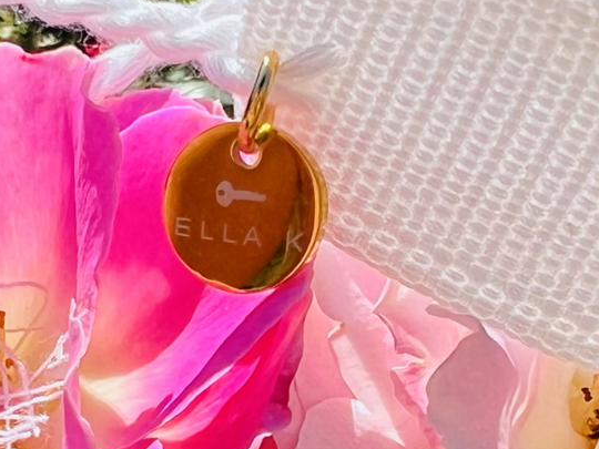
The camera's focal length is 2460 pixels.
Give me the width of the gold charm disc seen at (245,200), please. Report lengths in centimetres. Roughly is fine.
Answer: 1 cm
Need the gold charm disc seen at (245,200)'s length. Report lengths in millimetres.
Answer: 15 mm
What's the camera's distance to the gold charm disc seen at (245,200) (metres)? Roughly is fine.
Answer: 0.16 m
